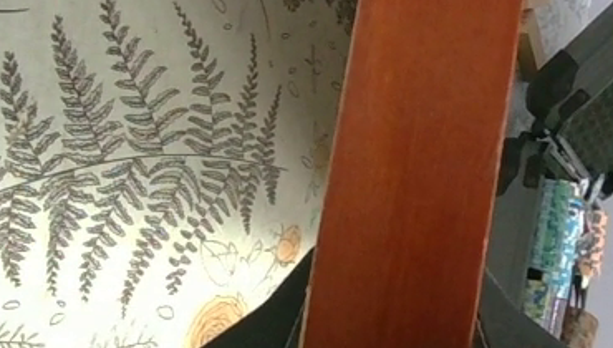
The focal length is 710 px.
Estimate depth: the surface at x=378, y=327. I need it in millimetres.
88 millimetres.
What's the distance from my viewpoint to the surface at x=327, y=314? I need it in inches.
3.5 inches.
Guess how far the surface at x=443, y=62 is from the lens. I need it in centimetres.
8.6 centimetres.
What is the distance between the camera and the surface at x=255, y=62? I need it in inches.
11.0 inches.
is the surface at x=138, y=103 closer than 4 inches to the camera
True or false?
False.
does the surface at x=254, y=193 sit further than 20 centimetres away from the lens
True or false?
True.
